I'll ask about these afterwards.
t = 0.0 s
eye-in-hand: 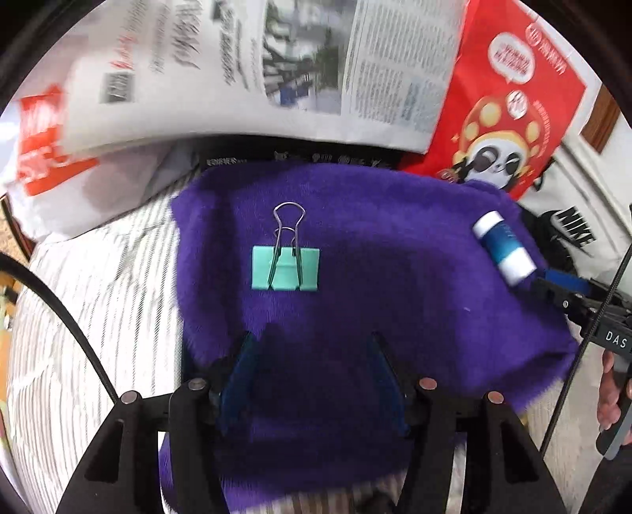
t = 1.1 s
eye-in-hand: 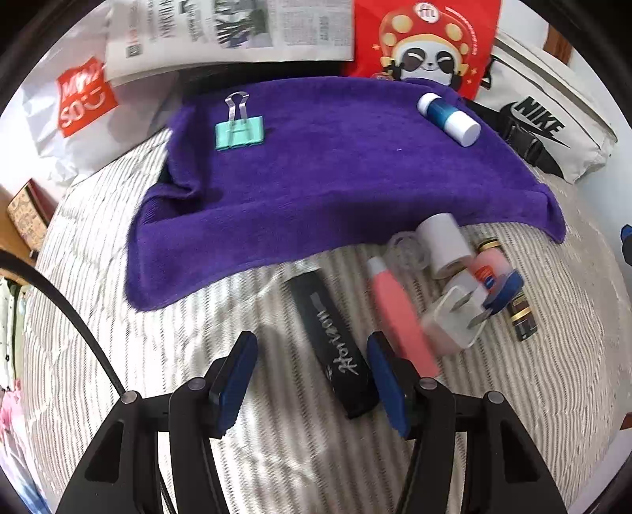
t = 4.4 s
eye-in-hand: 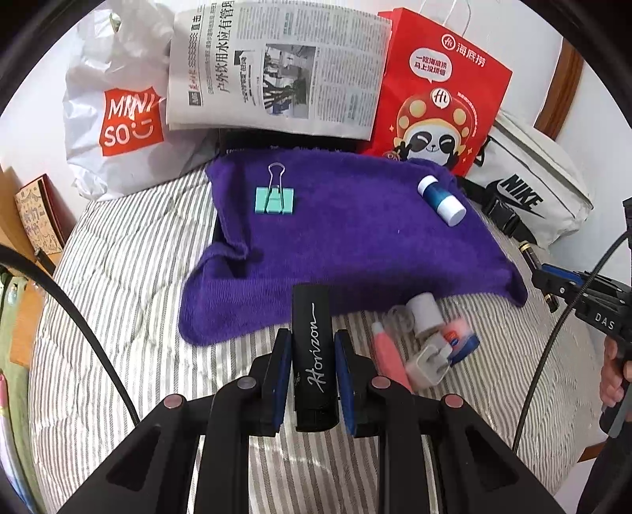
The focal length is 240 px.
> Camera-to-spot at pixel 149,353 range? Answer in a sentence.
The spot at pixel 149,353 sits 15.9 cm from the camera.
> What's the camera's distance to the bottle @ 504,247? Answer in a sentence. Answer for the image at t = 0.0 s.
From the look of it, the bottle @ 504,247 is 18.9 cm from the camera.
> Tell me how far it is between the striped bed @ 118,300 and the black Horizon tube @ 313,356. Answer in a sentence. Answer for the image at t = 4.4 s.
Measured in 3D, the distance from the striped bed @ 118,300 to the black Horizon tube @ 313,356 is 20.1 cm.
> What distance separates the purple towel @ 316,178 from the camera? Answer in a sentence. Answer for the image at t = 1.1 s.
The purple towel @ 316,178 appears at a camera distance of 17.2 cm.
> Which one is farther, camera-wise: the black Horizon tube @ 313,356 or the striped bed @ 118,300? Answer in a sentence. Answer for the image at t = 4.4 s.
Given the black Horizon tube @ 313,356 and the striped bed @ 118,300, the farther one from the lens is the striped bed.
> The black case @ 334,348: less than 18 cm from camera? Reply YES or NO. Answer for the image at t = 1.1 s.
YES.
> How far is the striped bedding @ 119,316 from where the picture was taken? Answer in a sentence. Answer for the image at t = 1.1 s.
From the lens, the striped bedding @ 119,316 is about 12.8 cm away.
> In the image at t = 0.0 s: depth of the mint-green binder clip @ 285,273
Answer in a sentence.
The picture puts the mint-green binder clip @ 285,273 at a depth of 15.0 cm.
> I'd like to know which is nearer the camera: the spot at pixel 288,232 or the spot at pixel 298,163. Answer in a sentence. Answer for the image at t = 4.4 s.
Weighing the spot at pixel 288,232 against the spot at pixel 298,163 for camera distance, the nearer is the spot at pixel 288,232.
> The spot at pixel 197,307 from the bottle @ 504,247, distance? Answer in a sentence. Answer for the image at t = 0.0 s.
The spot at pixel 197,307 and the bottle @ 504,247 are 26.8 cm apart.
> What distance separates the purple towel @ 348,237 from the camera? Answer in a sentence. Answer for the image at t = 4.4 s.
The range from the camera to the purple towel @ 348,237 is 25.3 cm.
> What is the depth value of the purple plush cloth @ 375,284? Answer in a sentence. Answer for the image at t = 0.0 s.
Relative to the camera, the purple plush cloth @ 375,284 sits at a depth of 16.7 cm.
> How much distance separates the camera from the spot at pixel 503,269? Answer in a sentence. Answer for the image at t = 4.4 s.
In camera coordinates, the spot at pixel 503,269 has a depth of 21.8 cm.
